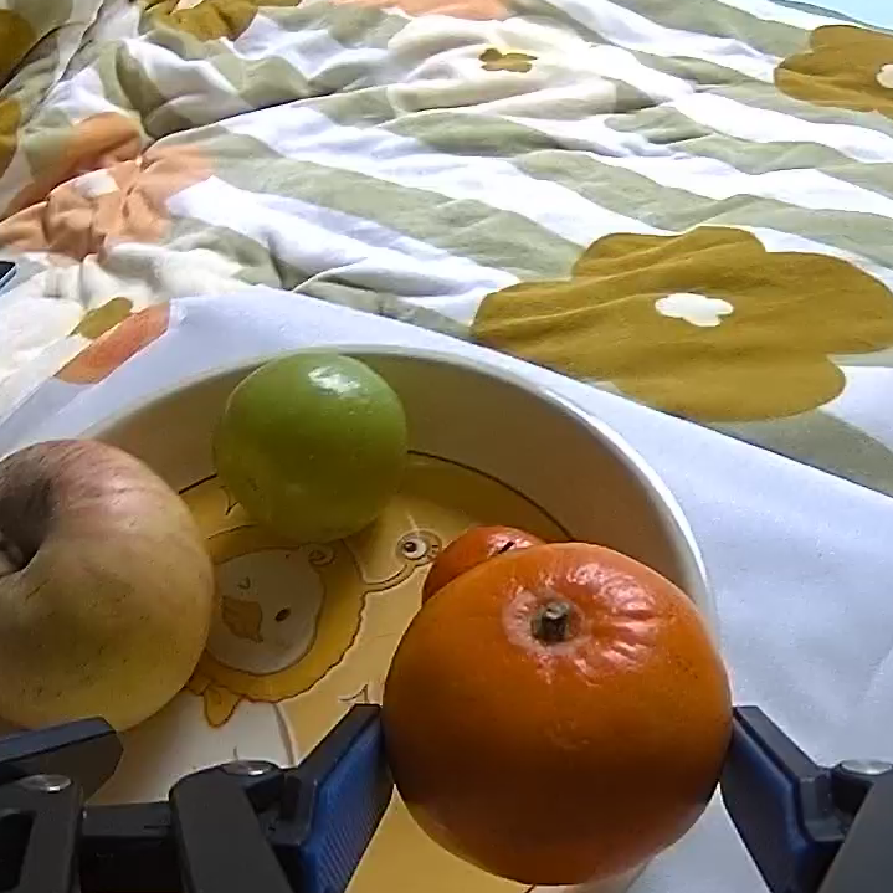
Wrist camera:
(1) How far should the jaws open to grab the orange at pixel (x=560, y=691), in metres? Tell me briefly.
Solution: The orange at pixel (x=560, y=691): about 0.048 metres.
(2) Would a 0.1 metres slot accommodate the green fruit at pixel (x=312, y=432) widthwise?
Solution: yes
(3) Estimate the distance that separates the orange at pixel (x=560, y=691) and the brown apple at pixel (x=77, y=566). (Unit: metres) Tell me briefly.
Solution: 0.119 metres
